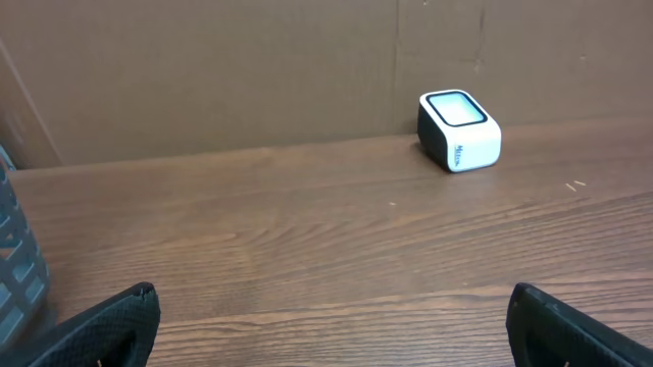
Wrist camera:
Relative to the jaws, the side-to-side position of the white barcode scanner near (459, 132) is 18.7 centimeters to the right.
To be level with the white barcode scanner near (459, 132), the gripper must still advance 38.3 centimeters.
